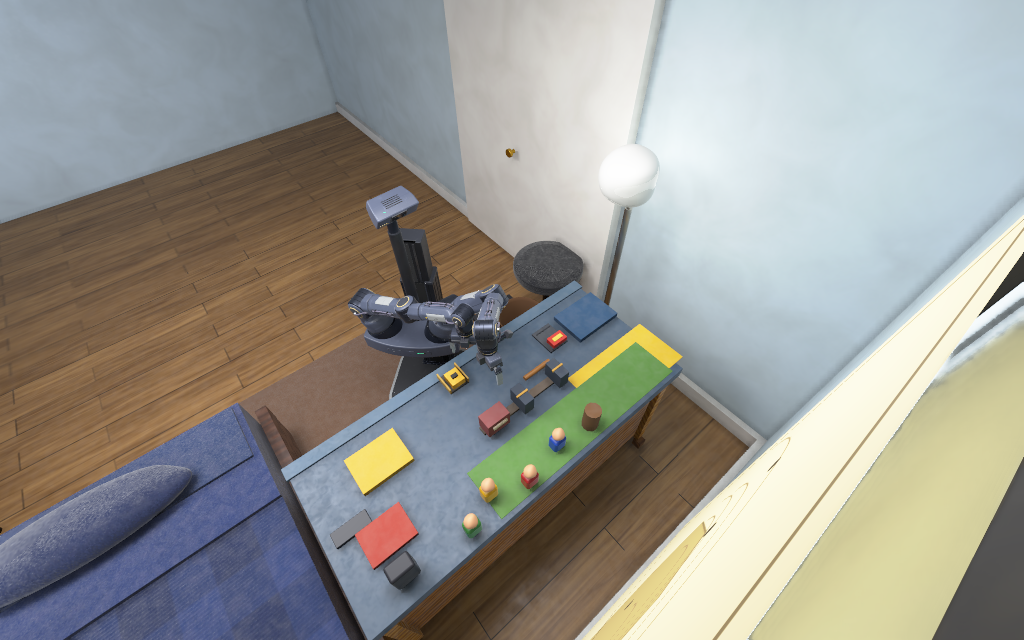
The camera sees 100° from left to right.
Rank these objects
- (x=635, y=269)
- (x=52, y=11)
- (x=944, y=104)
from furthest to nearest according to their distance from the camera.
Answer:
(x=52, y=11), (x=635, y=269), (x=944, y=104)

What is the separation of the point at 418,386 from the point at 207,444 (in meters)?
1.052

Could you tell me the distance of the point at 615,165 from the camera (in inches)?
69.89

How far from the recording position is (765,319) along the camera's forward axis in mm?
2076

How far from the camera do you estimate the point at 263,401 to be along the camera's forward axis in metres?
2.794

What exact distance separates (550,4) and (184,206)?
394.7 centimetres

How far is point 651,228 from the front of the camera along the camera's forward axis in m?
2.351

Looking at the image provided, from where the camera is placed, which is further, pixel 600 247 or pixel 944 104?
pixel 600 247

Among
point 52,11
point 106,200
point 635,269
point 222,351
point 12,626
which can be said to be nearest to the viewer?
point 12,626

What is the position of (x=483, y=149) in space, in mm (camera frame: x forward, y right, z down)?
(3135, -206, -1230)

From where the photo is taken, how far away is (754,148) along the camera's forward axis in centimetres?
171.7

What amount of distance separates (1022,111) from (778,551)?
1680mm

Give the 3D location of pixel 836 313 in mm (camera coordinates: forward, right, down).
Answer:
(1792, 1338, -27)

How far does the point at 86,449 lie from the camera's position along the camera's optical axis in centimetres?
261.7

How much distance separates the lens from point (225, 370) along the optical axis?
2962mm

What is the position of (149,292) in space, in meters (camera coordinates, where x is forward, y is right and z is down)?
(3.440, -2.869, -0.218)

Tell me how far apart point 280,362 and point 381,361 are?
0.702 metres

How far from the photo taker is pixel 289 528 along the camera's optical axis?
183.2 cm

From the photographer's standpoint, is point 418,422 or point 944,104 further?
point 418,422

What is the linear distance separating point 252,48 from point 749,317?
524.6 centimetres

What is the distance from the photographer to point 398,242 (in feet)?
5.873

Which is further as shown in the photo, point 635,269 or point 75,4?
point 75,4

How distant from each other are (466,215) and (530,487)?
286.1 cm
